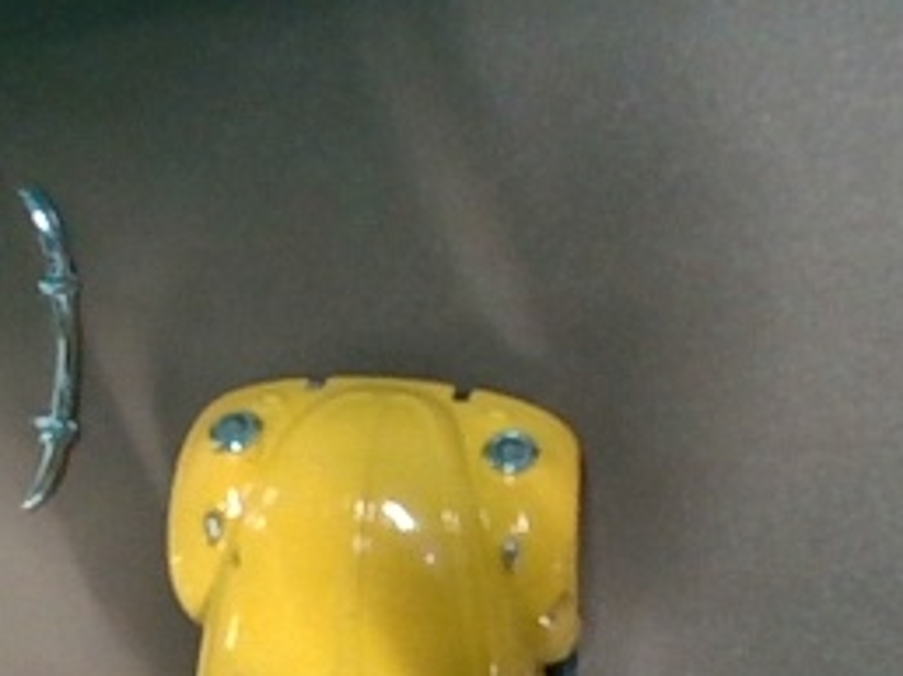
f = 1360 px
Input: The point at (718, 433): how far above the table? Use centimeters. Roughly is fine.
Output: about 0 cm
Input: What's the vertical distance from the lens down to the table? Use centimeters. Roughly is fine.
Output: about 16 cm
